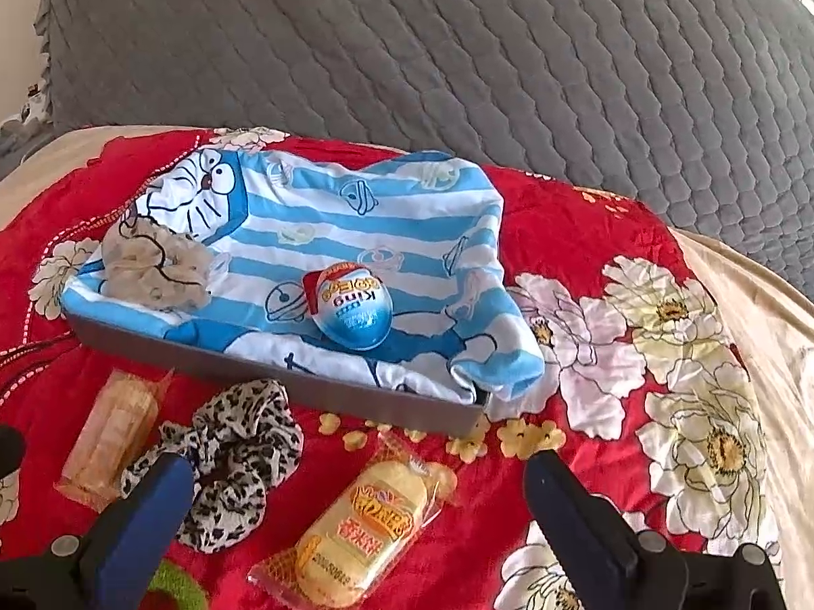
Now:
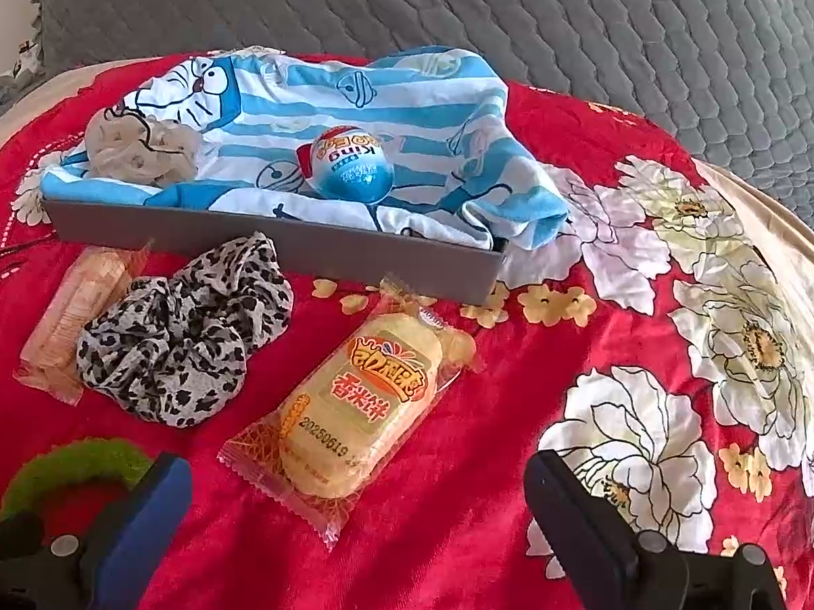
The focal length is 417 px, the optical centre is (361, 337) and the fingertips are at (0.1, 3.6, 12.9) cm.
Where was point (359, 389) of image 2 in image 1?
[359, 531]
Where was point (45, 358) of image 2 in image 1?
[87, 480]
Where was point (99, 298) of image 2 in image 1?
[131, 429]
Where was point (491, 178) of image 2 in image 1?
[480, 326]
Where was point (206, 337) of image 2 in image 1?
[233, 481]
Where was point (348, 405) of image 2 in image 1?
[351, 544]
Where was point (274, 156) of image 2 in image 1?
[282, 276]
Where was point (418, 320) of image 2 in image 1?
[408, 468]
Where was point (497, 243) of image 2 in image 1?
[480, 395]
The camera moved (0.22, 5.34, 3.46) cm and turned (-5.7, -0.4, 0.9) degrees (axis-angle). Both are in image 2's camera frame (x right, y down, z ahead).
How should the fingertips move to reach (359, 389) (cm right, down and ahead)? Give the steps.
In image 1: (359, 531)
Lens distortion: too large to triangulate
Depth by eye ≈ 15.3 cm
Right of the camera = (x − centre x) × depth / focal length = (359 − 361) × 15.3 / 417 = -0.1 cm
Down from the camera = (y − centre y) × depth / focal length = (389 − 337) × 15.3 / 417 = 1.9 cm
Offset = (right, down, depth) − fingertips = (-0.1, 1.9, 15.3) − (0.1, 3.6, 12.9) = (-0.2, -1.7, 2.4) cm
Between the fingers? no
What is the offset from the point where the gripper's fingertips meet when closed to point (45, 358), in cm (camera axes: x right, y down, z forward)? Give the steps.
In image 1: (87, 480)
Lens distortion: too large to triangulate
Depth by eye ≈ 16.1 cm
Right of the camera ≈ -15.5 cm
Down from the camera ≈ 1.0 cm
Offset = (right, down, depth) − fingertips = (-15.5, 1.0, 16.1) − (0.1, 3.6, 12.9) = (-15.6, -2.6, 3.2) cm
Between the fingers? no
